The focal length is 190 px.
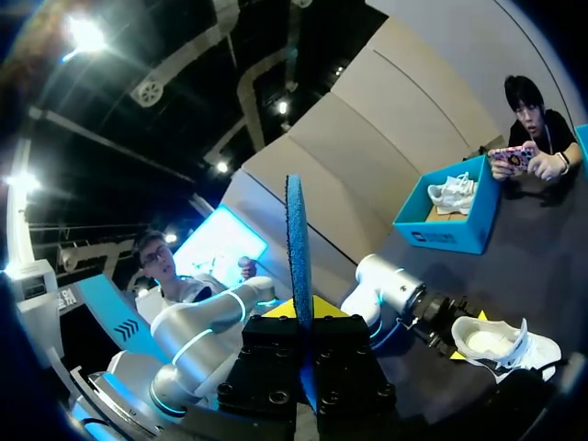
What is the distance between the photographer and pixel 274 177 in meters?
1.837

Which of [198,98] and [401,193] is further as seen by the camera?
[198,98]

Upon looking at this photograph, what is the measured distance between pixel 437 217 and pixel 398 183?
163.1cm

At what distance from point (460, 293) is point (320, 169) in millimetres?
1923

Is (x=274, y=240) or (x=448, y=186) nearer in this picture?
(x=448, y=186)

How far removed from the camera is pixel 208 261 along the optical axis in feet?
5.290

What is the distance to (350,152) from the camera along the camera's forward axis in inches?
83.02

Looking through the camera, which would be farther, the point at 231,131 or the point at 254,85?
the point at 231,131

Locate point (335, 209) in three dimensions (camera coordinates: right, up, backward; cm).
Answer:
(29.9, 17.7, -200.3)

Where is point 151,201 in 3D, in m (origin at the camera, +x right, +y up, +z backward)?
(-4.360, 0.680, -4.086)

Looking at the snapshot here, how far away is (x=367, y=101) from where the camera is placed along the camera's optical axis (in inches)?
74.04

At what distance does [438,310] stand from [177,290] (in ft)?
3.192

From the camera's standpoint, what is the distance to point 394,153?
210.4 cm

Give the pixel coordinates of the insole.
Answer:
(296, 248)

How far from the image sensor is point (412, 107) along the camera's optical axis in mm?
1650

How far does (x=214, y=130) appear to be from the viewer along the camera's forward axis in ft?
13.921

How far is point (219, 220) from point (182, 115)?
334.7cm

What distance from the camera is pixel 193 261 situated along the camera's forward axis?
5.094 ft
